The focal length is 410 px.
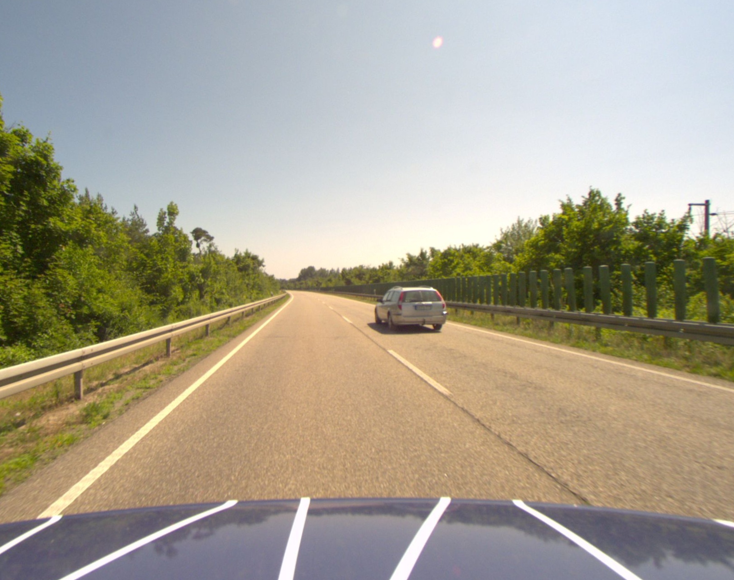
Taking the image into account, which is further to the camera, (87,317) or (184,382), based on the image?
(87,317)

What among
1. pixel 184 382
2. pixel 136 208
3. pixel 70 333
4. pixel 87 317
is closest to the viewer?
pixel 184 382

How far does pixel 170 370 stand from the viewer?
331 inches

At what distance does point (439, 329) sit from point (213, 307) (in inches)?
859

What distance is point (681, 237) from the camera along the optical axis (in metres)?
18.7

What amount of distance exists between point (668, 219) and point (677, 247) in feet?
4.50

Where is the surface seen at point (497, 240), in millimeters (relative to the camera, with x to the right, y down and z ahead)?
(11895, -4684, 41726)

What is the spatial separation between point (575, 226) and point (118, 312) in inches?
778

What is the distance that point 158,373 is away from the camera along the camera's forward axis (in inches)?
316

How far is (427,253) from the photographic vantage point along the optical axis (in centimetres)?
5214

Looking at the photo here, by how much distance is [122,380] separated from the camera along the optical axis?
24.8 ft

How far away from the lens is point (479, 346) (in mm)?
11323

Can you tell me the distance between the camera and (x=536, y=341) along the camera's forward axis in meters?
12.0

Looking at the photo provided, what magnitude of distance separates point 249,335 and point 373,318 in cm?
821

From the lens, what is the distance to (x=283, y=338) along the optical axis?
536 inches

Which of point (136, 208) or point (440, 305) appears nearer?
point (440, 305)

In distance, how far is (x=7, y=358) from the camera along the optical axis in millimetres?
8019

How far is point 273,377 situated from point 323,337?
5.90m

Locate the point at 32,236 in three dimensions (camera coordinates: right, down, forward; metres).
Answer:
(-10.35, -1.64, 11.33)

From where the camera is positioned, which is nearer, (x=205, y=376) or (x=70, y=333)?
(x=205, y=376)

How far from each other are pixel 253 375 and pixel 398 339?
6.07m

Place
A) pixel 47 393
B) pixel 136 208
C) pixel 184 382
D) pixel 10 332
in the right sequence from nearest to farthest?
pixel 47 393 < pixel 184 382 < pixel 10 332 < pixel 136 208

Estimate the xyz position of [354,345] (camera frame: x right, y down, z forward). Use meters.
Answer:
(-0.45, 1.55, 11.52)
